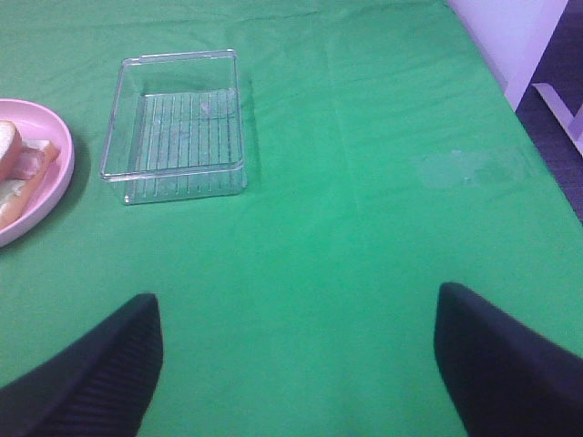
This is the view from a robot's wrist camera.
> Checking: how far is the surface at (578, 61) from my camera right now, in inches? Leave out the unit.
67.8
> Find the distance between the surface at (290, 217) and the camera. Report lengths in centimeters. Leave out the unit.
44.0
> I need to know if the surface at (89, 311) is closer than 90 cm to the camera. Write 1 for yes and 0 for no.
1
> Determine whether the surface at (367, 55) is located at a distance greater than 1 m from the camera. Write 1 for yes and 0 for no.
0
